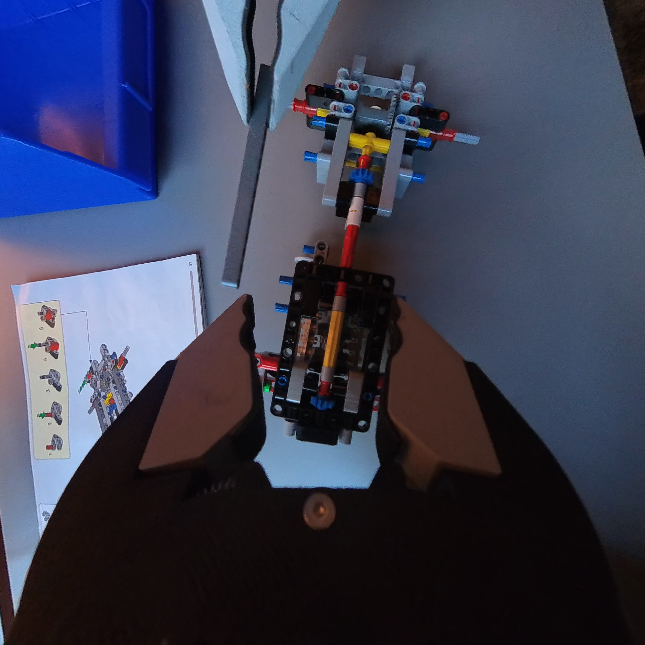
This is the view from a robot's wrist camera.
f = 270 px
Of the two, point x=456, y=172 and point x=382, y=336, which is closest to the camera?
Going with point x=382, y=336.
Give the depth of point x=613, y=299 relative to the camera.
About 0.168 m from the camera.
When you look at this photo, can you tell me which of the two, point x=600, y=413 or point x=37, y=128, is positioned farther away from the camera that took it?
That would be point x=37, y=128.
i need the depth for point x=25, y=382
The camera is 0.258 m from point x=25, y=382.
